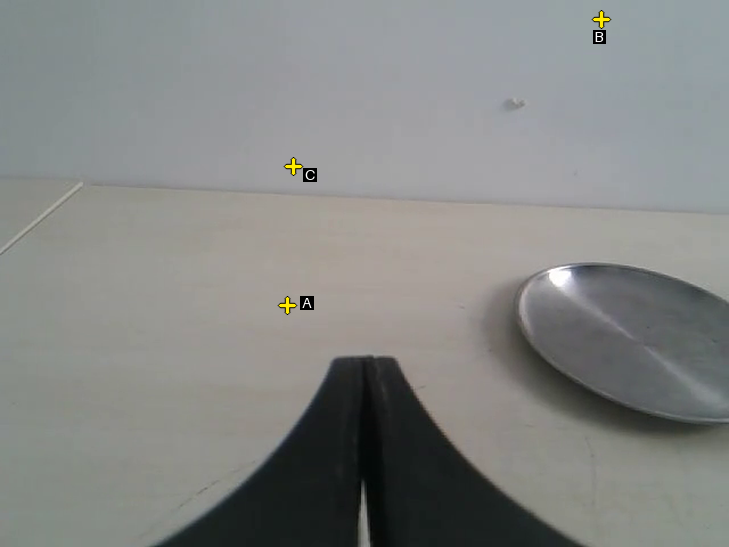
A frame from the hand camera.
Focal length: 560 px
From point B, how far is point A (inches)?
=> About 17.2 inches.
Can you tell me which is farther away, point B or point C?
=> Point C.
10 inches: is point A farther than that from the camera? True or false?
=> True.
